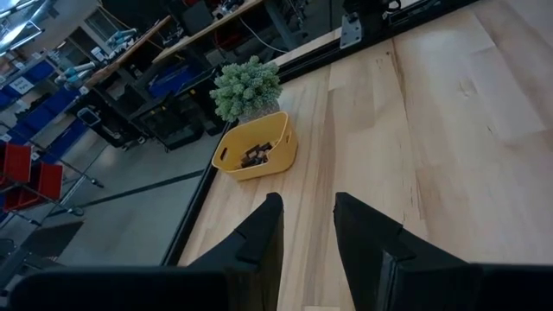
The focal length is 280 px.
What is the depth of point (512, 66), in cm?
37.4
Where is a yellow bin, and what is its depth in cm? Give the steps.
Position in the image: (270, 129)
Edge pixels: (213, 165), (295, 135)
Size in the image = √((295 − 213)² + (165 − 135)²) = 87 px
Physical size ≈ 16.3 cm
Distance from the camera = focal length × physical size / size in the image = 280 × 16.3 / 87 = 52.5 cm
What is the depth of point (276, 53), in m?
2.901
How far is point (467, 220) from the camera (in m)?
0.277
